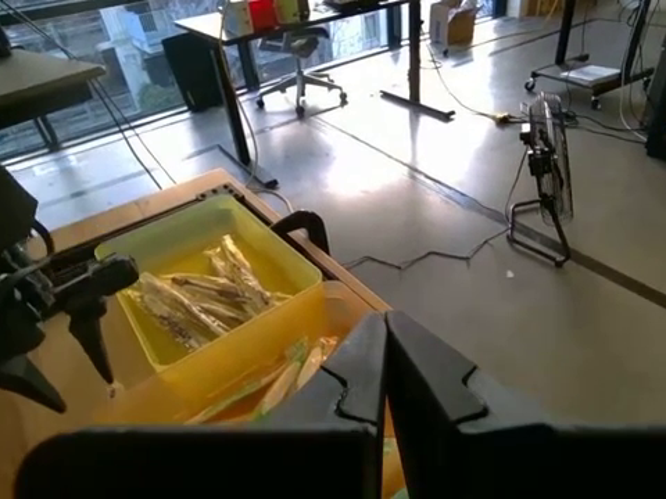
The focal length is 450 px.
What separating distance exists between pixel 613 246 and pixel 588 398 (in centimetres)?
80.1

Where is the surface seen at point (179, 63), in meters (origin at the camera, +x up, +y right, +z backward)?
(1.374, -1.127, -3.321)

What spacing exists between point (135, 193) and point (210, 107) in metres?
1.246

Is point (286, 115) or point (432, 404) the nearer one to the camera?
point (432, 404)

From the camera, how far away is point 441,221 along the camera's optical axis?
6.845ft

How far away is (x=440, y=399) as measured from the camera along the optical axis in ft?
0.207

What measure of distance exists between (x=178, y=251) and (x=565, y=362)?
4.175ft

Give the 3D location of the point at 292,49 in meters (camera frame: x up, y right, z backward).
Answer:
(1.496, -0.304, -3.345)

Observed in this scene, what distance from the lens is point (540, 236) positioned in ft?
6.221

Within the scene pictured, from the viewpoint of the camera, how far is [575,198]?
6.935 feet

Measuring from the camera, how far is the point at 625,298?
1573 mm

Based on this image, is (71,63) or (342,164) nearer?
(71,63)

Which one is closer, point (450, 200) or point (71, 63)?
point (71, 63)

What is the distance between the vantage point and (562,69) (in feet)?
10.505

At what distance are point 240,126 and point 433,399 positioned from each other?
8.953ft

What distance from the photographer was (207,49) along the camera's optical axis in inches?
130.50

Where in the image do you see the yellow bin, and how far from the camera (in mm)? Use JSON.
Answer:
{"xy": [221, 312], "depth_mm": 522}

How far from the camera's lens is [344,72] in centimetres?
401.9
